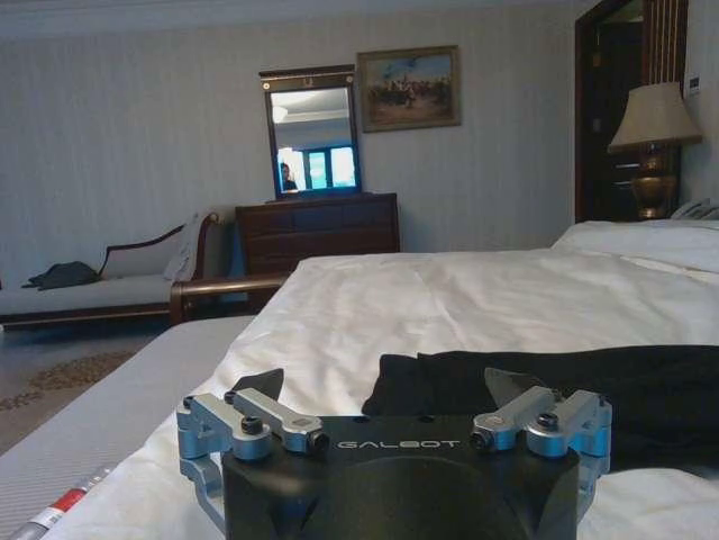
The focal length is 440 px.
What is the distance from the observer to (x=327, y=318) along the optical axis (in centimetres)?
88.2

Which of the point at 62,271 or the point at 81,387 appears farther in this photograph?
the point at 62,271

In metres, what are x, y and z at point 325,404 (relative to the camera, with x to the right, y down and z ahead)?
(-0.043, 0.151, 0.519)

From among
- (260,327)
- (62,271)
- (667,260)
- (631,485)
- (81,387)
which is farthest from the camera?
(62,271)

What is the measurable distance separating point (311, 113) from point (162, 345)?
2595 millimetres

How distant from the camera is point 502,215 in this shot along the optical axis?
374.7 centimetres

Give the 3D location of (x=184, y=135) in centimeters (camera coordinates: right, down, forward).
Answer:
(-141.9, -111.4, 353.8)

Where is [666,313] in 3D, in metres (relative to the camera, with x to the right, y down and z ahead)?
(0.522, 0.066, 0.755)

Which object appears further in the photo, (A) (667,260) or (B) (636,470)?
(A) (667,260)

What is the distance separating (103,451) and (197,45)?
3.462 m

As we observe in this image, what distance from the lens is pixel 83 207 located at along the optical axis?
3.589 metres

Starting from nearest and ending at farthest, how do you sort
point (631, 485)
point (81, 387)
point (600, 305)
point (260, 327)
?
point (631, 485) → point (600, 305) → point (260, 327) → point (81, 387)

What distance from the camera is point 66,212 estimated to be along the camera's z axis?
3.587 meters

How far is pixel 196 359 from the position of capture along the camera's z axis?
125.5cm

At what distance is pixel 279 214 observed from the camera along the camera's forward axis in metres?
3.184

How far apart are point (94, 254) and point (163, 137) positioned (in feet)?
3.688

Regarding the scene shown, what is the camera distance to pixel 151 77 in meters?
3.458

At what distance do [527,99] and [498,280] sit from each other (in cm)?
307.4

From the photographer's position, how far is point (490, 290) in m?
1.002

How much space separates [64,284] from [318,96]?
2.380 metres

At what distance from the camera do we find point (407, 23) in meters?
3.481

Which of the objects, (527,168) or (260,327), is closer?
(260,327)

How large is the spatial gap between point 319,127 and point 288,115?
0.264 meters
